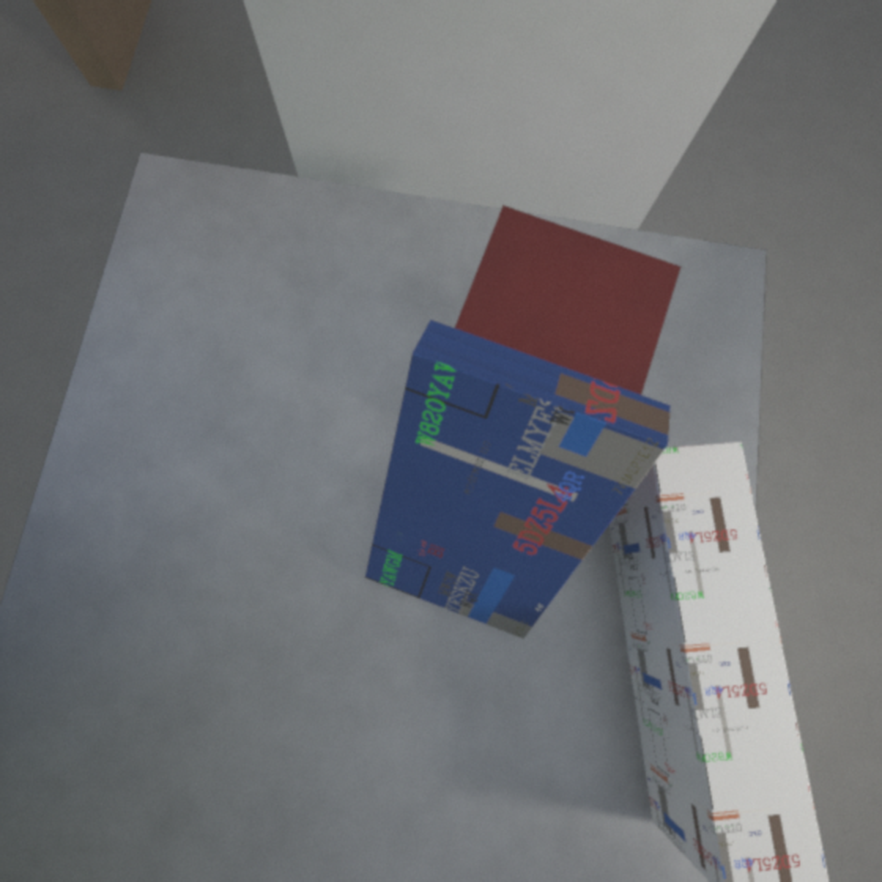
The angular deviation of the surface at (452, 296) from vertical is 90 degrees.
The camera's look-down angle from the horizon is 77 degrees.
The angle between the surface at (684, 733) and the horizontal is 90 degrees.
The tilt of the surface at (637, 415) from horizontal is 29 degrees.
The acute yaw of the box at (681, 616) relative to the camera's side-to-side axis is 85 degrees.
